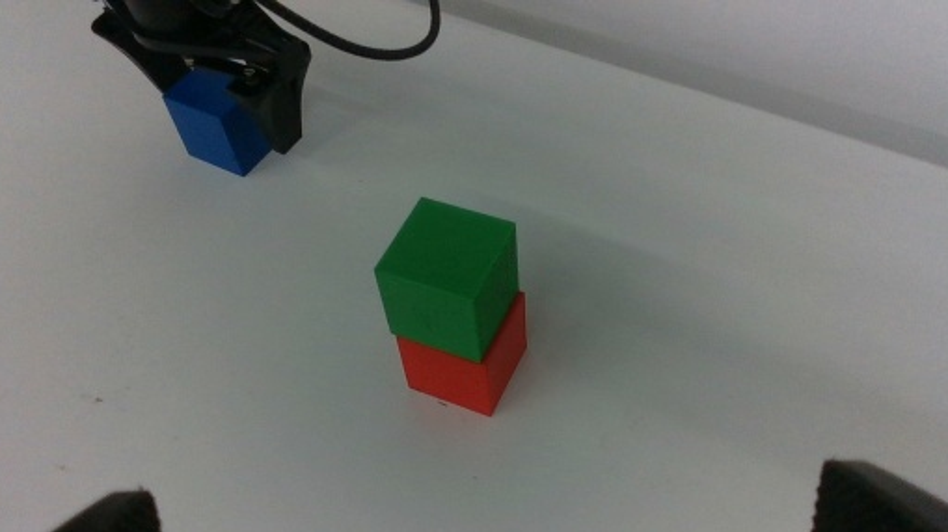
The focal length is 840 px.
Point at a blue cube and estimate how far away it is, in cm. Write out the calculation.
Location: (222, 136)
Endpoints: (188, 75), (243, 174)
Size in the image = √((243 − 188)² + (174 − 75)²) = 113 px
True size ≈ 7.2 cm
Distance from the camera = focal length × true size ÷ size in the image = 840 × 7.2 ÷ 113 = 53.5 cm
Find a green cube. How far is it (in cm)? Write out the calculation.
Location: (446, 270)
Endpoints: (425, 344), (469, 210)
Size in the image = √((469 − 425)² + (344 − 210)²) = 141 px
True size ≈ 6.9 cm
Distance from the camera = focal length × true size ÷ size in the image = 840 × 6.9 ÷ 141 = 41.1 cm
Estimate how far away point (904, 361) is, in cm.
44.7
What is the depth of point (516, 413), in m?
0.444
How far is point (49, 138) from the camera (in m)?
0.588
